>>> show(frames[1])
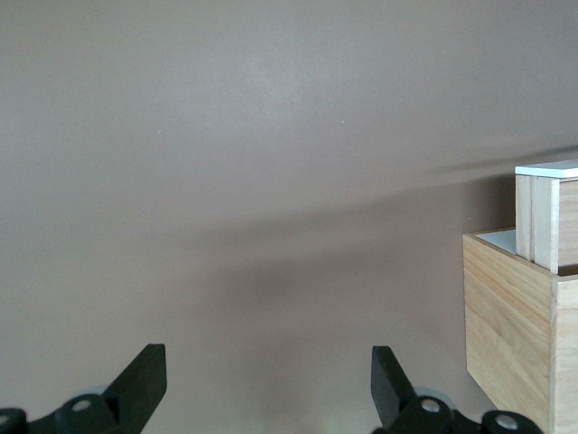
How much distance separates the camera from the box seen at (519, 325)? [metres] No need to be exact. 0.44 m
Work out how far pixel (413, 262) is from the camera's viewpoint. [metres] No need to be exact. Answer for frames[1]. 0.58 m
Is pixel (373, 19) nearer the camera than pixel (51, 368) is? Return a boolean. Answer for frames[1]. True
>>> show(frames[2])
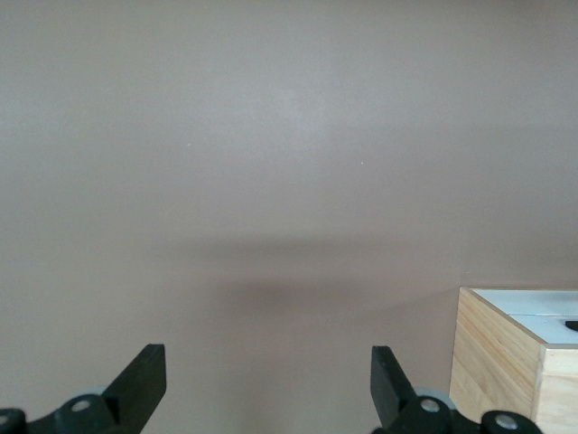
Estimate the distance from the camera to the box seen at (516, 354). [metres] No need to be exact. 0.43 m
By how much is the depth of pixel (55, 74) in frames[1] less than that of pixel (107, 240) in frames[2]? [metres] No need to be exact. 0.08 m
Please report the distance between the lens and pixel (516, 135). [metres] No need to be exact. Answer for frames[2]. 0.55 m
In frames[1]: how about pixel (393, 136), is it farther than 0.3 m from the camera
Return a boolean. True
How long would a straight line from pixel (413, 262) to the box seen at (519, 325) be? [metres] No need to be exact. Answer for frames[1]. 0.18 m
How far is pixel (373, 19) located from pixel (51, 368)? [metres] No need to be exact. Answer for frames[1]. 0.77 m
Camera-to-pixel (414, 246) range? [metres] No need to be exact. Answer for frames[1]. 0.57 m
